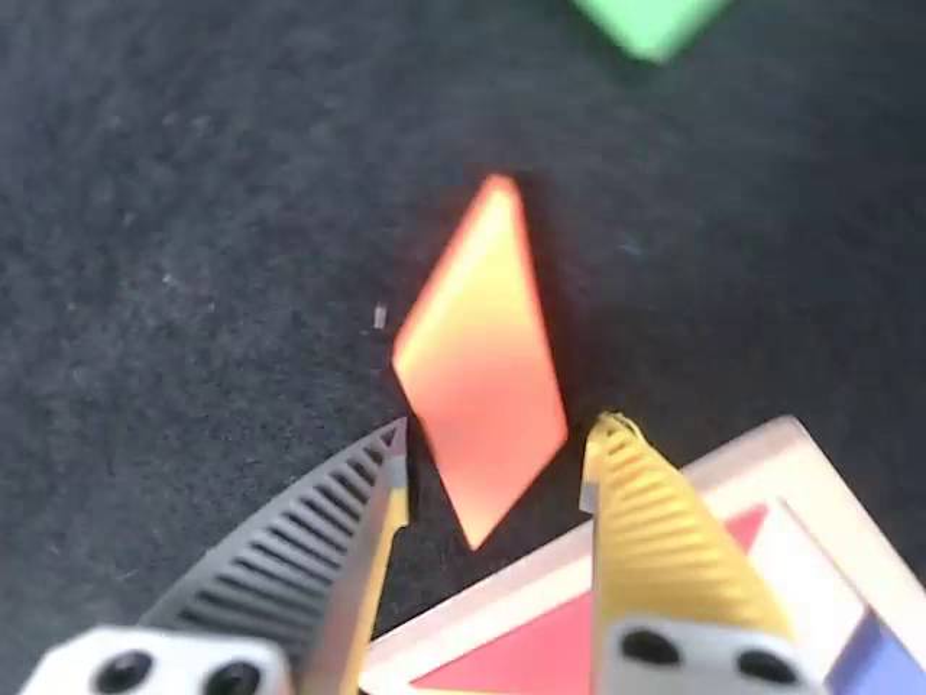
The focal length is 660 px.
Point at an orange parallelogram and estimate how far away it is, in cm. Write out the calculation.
Position in the image: (478, 364)
Opposite edges: (398, 379), (550, 348)
Span in the image = sqrt((550 - 398)^2 + (379 - 348)^2) = 155 px
Physical span ≈ 2.6 cm
Depth = focal length * physical span / span in the image = 660 * 2.6 / 155 = 11.1 cm
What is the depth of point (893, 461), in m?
0.12
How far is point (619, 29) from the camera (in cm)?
8.0
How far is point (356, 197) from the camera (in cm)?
10.1
